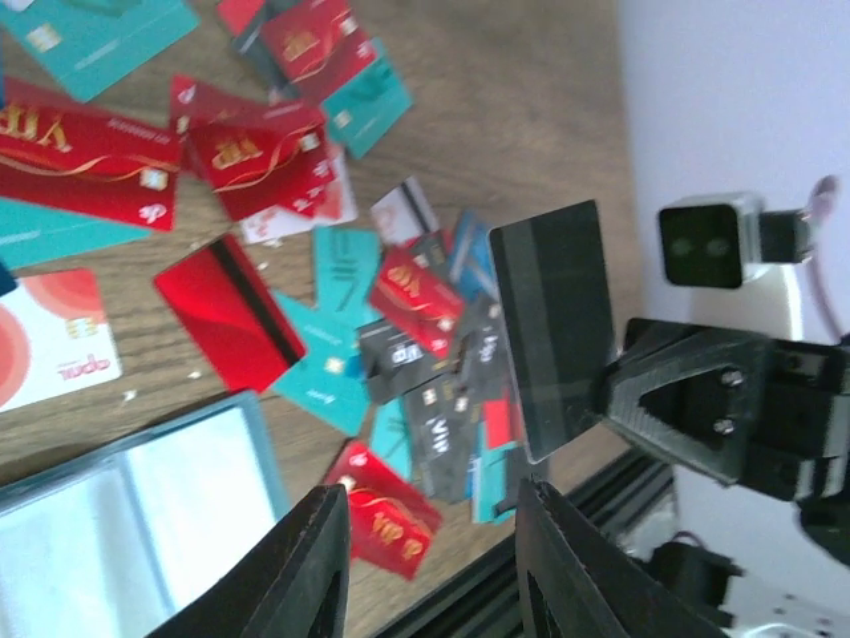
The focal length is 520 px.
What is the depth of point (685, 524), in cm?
79.2
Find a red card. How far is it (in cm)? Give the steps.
Position in the image: (214, 289)
Edge pixels: (190, 255), (274, 381)
Size in pixels = √((274 − 190)² + (381 − 255)²) = 151 px
True size ≈ 8.5 cm
Distance from the camera = focal length × true size ÷ size in pixels = 520 × 8.5 ÷ 151 = 29.3 cm
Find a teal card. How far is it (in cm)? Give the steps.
Position in the image: (364, 109)
Edge pixels: (348, 82), (395, 123)
Size in pixels = √((395 − 348)² + (123 − 82)²) = 62 px
True size ≈ 4.6 cm
Distance from the camera = focal length × true size ÷ size in pixels = 520 × 4.6 ÷ 62 = 38.6 cm
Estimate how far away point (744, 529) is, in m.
0.735
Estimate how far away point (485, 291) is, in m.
0.463
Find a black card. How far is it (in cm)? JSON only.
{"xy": [547, 255], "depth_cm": 17.6}
